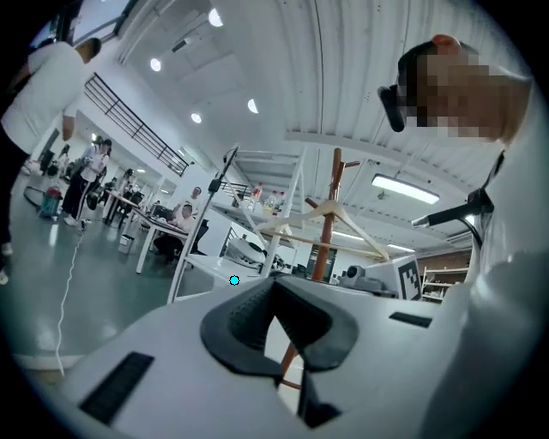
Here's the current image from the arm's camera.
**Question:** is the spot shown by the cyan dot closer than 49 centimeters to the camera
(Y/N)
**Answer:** N

